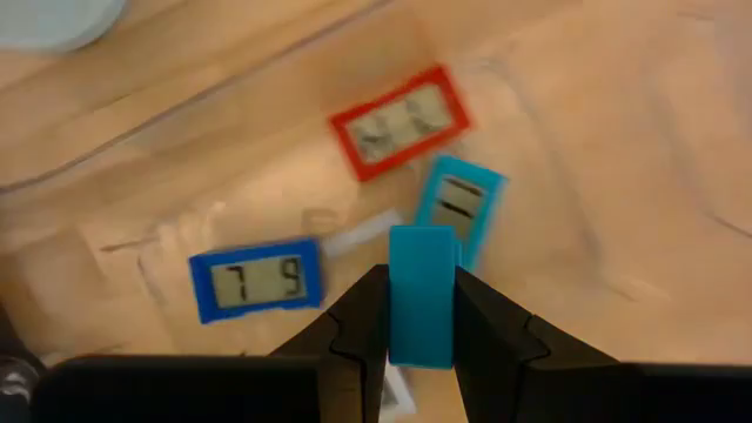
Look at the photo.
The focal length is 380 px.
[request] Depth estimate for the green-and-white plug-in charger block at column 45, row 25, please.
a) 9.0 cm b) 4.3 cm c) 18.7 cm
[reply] c
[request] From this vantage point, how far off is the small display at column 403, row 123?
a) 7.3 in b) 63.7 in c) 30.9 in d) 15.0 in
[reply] a
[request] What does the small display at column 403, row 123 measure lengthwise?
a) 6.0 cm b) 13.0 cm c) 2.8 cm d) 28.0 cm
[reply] a
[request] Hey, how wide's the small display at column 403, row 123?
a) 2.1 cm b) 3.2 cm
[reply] b
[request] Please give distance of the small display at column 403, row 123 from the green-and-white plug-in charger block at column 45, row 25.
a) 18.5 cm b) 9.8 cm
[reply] a
